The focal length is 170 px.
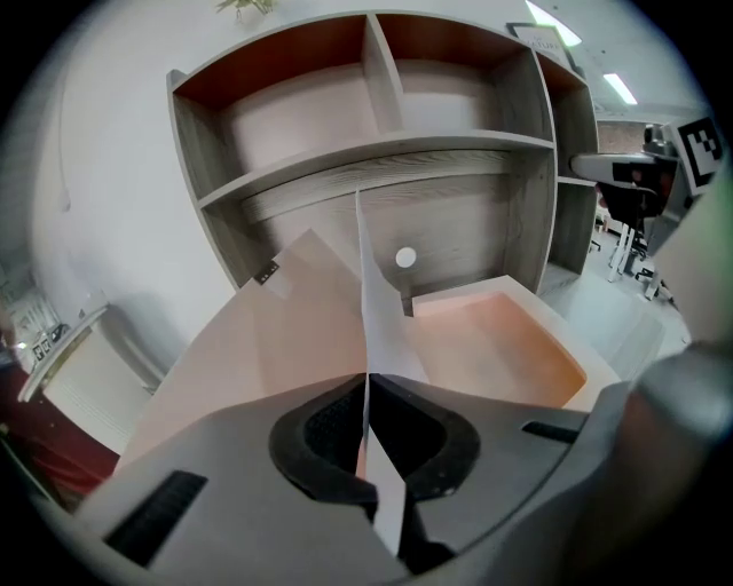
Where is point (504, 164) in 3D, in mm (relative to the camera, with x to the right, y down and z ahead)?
(318, -296, 281)

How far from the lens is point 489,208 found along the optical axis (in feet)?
1.146

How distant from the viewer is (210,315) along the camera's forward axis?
39.6cm

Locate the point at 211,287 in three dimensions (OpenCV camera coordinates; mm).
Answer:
(-396, -10, 352)

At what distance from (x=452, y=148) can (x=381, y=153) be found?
5.83 inches

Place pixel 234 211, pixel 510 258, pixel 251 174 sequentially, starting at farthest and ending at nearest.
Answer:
pixel 510 258 > pixel 234 211 > pixel 251 174

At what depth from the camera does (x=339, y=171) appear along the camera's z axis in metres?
0.275

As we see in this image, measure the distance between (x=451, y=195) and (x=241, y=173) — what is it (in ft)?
1.434

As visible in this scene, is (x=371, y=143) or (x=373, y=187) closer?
(x=371, y=143)

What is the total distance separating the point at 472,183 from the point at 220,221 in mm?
499

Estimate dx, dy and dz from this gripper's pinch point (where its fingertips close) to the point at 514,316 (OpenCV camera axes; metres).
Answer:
(0.273, -0.006, 0.159)

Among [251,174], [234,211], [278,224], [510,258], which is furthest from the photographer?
[510,258]

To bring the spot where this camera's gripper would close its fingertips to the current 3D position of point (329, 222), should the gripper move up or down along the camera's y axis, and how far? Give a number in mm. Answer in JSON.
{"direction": "up", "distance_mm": 195}

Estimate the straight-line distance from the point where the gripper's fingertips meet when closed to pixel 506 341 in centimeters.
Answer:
28.8

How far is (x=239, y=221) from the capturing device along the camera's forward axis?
0.266 m

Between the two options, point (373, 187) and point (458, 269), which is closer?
point (373, 187)

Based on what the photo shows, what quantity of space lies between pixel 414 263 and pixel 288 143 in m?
0.369

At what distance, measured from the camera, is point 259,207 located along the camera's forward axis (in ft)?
0.948

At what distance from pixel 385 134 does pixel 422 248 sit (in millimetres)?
265

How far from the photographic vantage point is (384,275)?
1.369 ft

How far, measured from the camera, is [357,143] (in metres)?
0.169

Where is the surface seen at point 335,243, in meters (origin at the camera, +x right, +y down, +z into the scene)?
(-0.069, -0.105, 0.360)

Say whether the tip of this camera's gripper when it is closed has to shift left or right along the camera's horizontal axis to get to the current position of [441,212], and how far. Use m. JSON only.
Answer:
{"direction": "right", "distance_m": 0.158}

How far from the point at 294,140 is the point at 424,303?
41.3cm

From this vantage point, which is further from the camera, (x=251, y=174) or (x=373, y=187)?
(x=373, y=187)

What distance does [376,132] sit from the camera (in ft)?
0.821

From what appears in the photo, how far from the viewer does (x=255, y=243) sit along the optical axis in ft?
1.027
